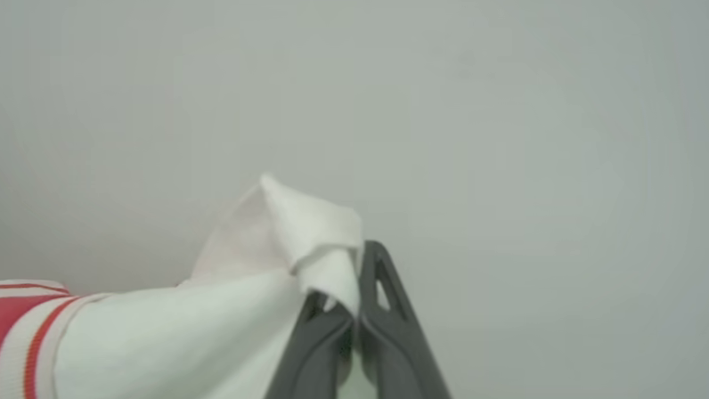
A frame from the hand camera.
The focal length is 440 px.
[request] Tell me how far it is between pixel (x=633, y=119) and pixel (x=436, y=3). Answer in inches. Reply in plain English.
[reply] Pixel (x=436, y=3) lies at a distance from pixel (x=633, y=119) of about 6.6 inches.
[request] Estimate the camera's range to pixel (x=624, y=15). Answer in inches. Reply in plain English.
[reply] Looking through the camera, pixel (x=624, y=15) is about 11.9 inches away.
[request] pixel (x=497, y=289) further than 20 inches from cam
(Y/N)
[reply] N.
